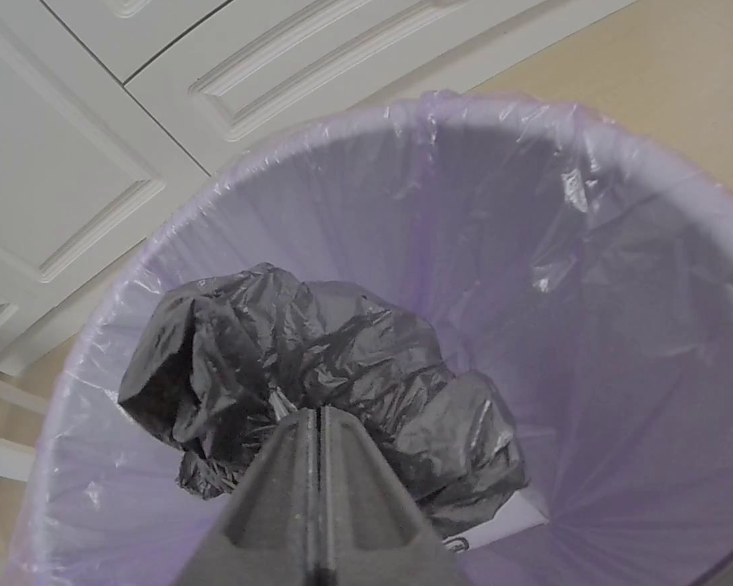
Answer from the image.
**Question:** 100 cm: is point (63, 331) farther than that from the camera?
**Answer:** no

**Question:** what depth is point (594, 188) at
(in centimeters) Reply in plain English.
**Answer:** Looking through the camera, point (594, 188) is about 7.7 cm away.

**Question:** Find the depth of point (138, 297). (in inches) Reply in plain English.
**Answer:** Along the camera's viewing axis, point (138, 297) is 4.9 in out.

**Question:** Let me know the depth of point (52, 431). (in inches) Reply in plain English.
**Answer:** From where the picture was taken, point (52, 431) is about 4.0 in away.

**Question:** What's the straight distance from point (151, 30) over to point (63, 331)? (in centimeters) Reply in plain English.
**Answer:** Measured point to point, point (151, 30) and point (63, 331) are 59.7 cm apart.

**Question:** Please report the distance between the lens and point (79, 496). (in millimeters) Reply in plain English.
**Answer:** The distance from the camera to point (79, 496) is 100 mm.

